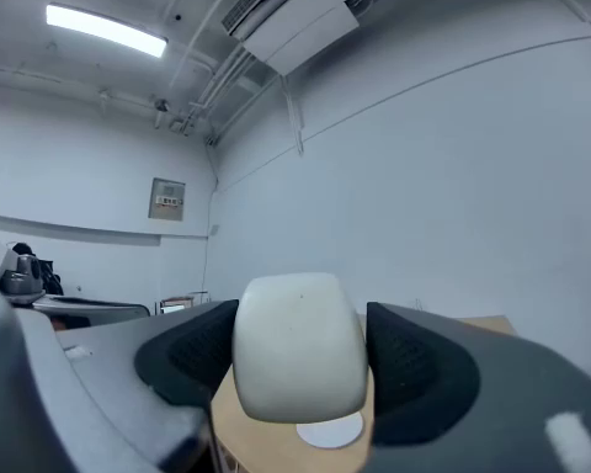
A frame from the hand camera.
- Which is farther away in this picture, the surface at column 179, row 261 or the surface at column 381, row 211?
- The surface at column 179, row 261 is farther.
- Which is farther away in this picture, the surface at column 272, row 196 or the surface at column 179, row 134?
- The surface at column 179, row 134 is farther.
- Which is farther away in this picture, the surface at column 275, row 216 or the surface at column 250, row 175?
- The surface at column 250, row 175 is farther.
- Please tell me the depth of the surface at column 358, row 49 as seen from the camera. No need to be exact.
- 3ft.
